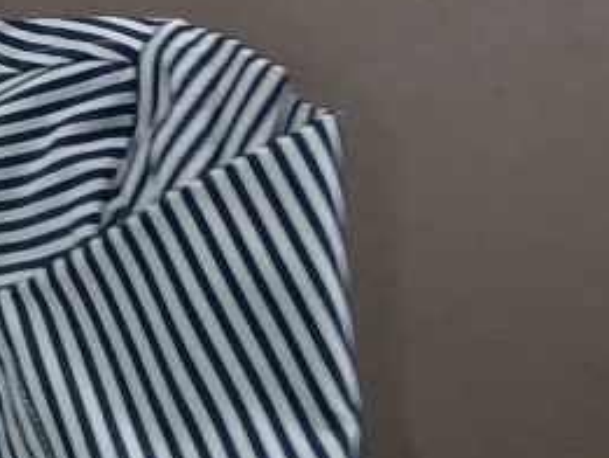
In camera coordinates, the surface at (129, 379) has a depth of 27.5 cm.
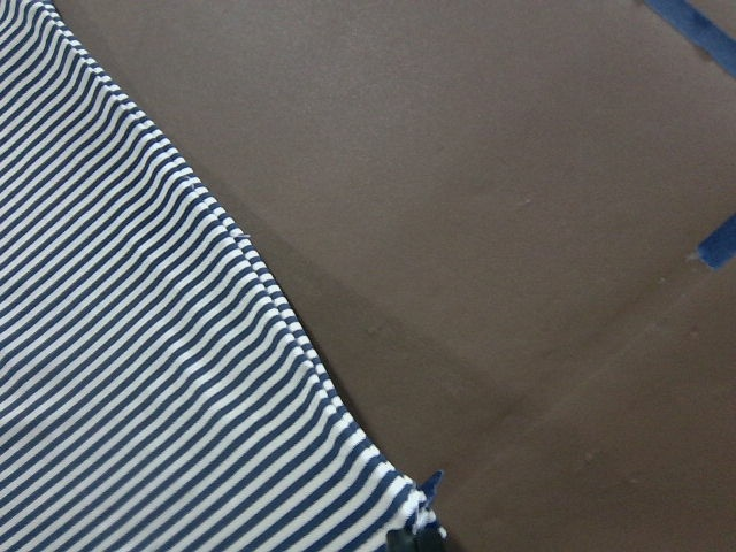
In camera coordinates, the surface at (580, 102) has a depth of 19.9 cm.
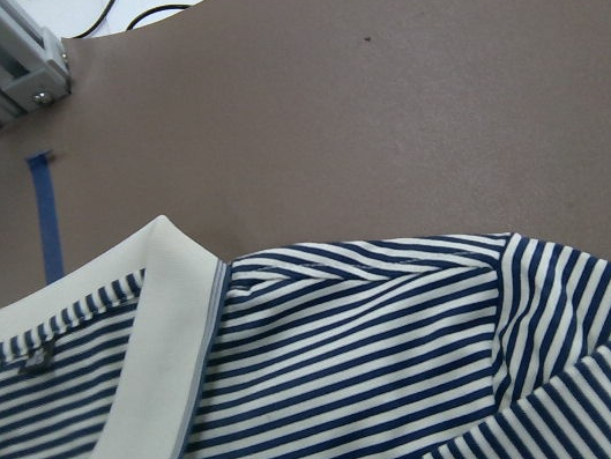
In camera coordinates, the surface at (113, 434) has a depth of 21.5 cm.
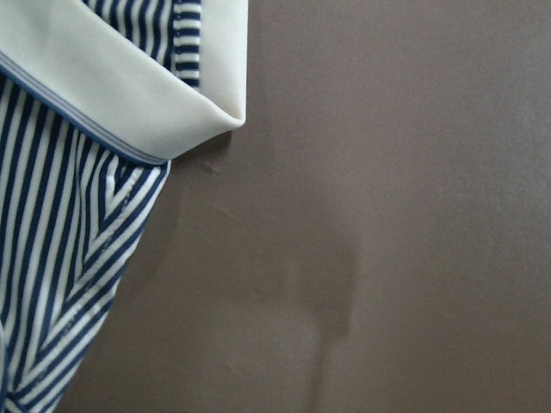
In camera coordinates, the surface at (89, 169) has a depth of 16.2 cm.
